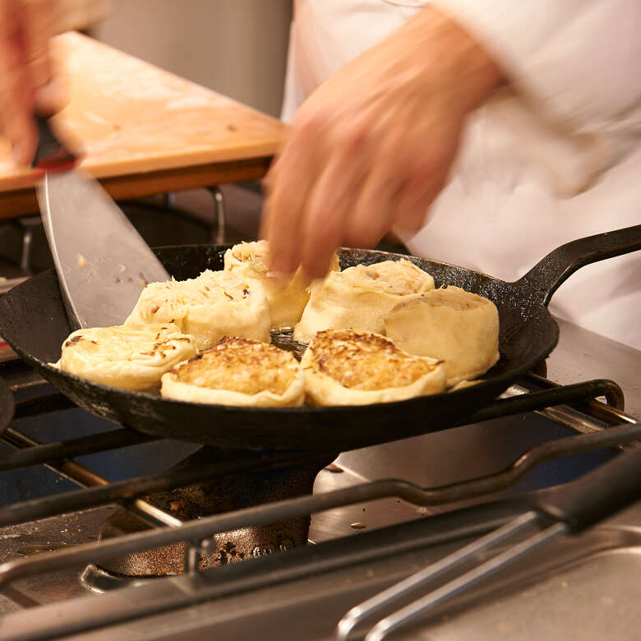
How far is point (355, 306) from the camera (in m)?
1.265
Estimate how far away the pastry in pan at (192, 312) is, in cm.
124.6
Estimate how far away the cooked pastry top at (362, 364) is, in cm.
115.6
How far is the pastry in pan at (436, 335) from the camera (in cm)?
121.2
